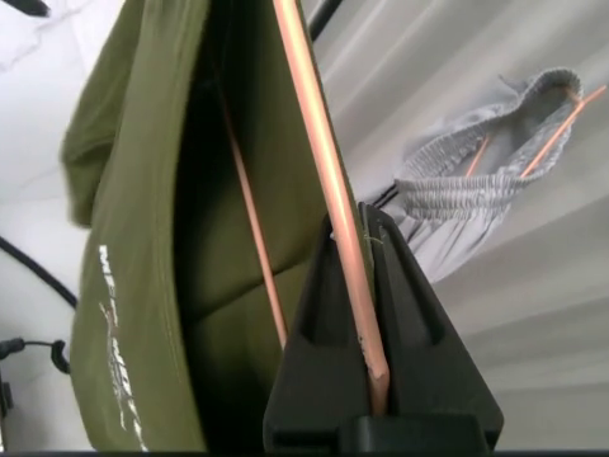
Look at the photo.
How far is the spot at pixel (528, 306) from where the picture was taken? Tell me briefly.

Depth: 41.5 inches.

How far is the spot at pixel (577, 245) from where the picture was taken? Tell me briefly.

Depth: 37.0 inches.

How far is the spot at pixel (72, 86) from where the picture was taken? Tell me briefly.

Depth: 49.6 inches.

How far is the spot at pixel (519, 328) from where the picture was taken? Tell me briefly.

Depth: 42.5 inches.

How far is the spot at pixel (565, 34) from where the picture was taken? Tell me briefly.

Depth: 35.6 inches.

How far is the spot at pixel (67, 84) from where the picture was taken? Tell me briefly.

Depth: 49.5 inches.

